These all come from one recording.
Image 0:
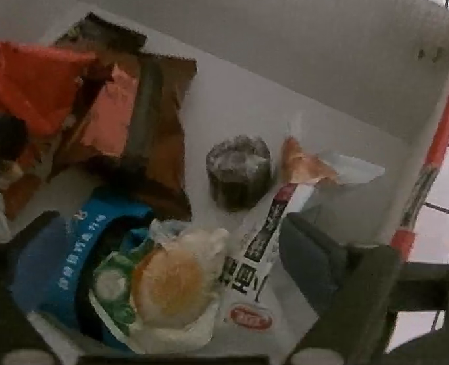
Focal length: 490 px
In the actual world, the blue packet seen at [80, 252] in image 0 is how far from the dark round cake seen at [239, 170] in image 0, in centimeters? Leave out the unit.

8.7

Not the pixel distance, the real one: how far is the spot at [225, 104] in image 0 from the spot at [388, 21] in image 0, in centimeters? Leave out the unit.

11.6

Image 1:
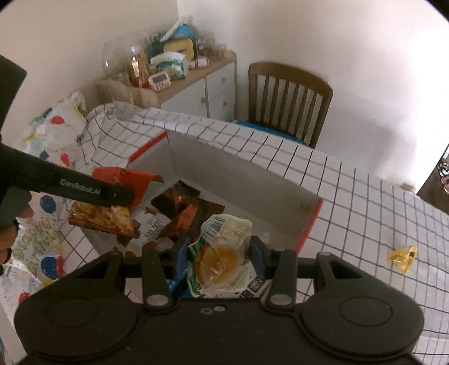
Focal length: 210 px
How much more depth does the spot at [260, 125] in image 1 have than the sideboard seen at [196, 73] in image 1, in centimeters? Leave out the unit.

33.6

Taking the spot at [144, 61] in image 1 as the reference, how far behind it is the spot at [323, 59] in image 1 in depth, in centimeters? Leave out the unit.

15.3

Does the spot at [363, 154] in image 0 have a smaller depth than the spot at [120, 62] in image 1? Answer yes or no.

Yes

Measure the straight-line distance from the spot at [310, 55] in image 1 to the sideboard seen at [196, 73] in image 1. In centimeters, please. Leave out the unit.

52.6

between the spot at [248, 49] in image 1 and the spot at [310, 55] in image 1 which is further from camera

spot at [248, 49] in image 1

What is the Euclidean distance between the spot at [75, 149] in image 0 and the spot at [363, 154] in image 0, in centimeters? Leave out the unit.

16.3

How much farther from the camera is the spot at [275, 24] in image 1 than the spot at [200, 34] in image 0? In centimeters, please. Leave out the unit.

39.5

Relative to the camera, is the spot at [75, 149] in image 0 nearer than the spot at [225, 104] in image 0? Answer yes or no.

Yes

